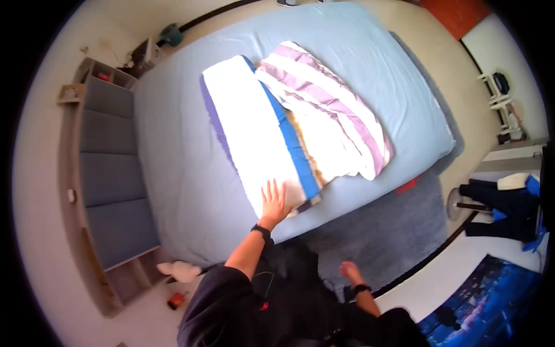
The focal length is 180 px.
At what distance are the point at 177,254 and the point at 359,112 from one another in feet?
3.770

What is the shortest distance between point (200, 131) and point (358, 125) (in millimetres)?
783

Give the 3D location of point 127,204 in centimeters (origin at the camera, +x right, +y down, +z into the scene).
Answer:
(-96.7, 11.3, 78.3)

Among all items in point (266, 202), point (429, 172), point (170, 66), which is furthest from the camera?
point (429, 172)

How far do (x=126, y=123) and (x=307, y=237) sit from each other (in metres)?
1.541

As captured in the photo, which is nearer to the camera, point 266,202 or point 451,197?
point 266,202

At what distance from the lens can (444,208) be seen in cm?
119.4

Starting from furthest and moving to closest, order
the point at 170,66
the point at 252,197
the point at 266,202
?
the point at 170,66 > the point at 252,197 > the point at 266,202

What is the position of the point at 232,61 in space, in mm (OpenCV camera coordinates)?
(-257, -628, 709)

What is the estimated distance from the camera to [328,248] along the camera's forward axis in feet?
4.037

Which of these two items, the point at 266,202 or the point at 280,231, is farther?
the point at 280,231

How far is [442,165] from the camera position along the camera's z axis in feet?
3.719

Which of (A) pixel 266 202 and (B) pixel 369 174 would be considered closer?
(A) pixel 266 202

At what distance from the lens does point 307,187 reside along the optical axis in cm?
71.0

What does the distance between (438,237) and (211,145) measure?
2061 mm

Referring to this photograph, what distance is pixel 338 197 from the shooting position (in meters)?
0.812

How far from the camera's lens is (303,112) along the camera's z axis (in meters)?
0.777

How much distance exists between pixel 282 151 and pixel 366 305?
0.630 meters

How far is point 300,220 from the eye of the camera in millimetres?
815

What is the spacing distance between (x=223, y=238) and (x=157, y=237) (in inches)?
15.68

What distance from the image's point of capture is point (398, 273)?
1209mm

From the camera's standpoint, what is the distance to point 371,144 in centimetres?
72.8

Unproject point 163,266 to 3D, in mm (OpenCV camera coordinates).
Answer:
(-651, 441, 735)
